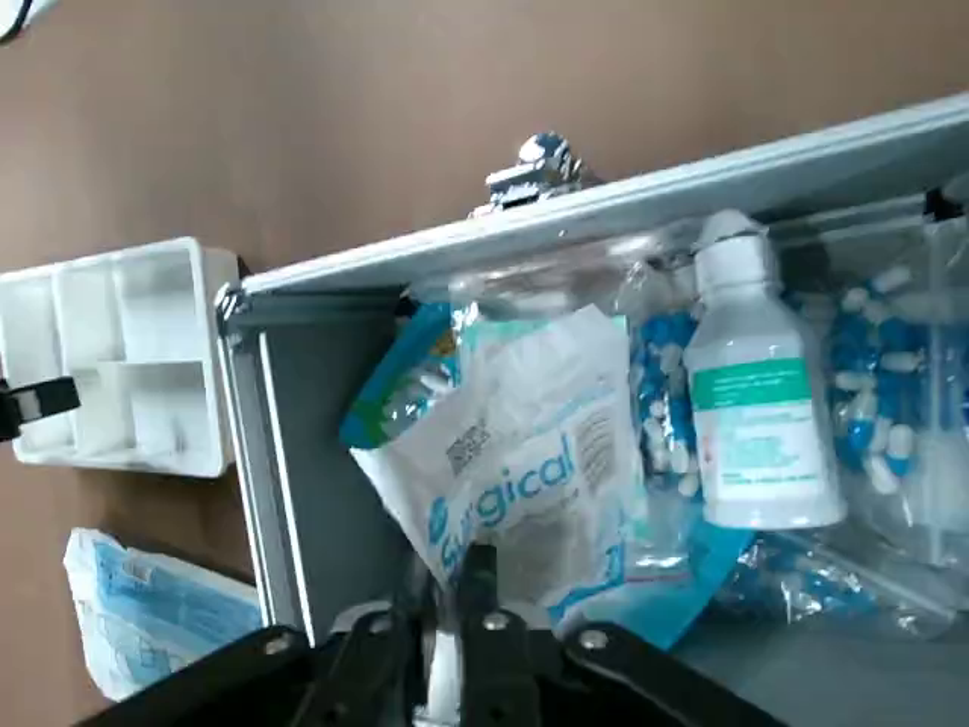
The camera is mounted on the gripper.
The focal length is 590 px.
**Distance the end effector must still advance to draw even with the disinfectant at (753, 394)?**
about 0.040 m

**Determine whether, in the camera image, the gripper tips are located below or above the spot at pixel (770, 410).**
below

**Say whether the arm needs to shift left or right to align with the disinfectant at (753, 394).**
right

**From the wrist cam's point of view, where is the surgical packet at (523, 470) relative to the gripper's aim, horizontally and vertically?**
right 0.018 m, up 0.028 m

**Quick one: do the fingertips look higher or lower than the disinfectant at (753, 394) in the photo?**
lower

